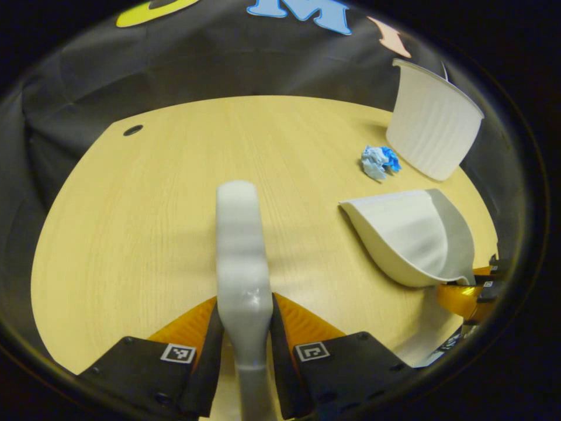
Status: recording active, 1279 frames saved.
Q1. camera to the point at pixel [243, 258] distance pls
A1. 12.0 cm.

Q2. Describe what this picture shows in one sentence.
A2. A gripper holds a pale grey handle-like object over a light wooden table, with a dustpan-like scoop, a crumpled blue piece and a white ribbed container on the right.

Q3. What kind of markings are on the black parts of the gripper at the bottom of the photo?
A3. They have square black-and-white tags, like small printed codes.

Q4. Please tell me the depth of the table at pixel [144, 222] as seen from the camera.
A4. 19.0 cm.

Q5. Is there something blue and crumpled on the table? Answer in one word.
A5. Yes

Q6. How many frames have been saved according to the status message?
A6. The status message says 1279 frames have been saved.

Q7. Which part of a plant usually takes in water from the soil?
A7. The roots

